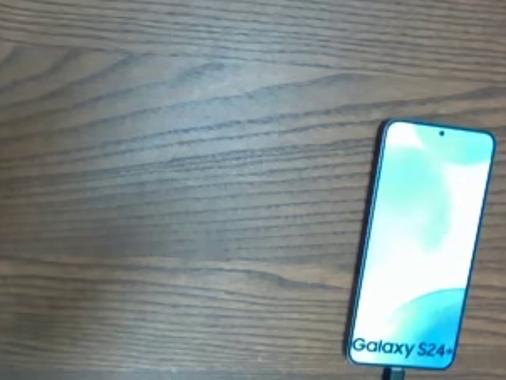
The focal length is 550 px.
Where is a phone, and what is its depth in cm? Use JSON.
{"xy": [433, 158], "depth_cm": 33.6}
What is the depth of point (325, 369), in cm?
36.0
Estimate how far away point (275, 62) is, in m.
0.326
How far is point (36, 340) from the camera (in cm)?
33.4
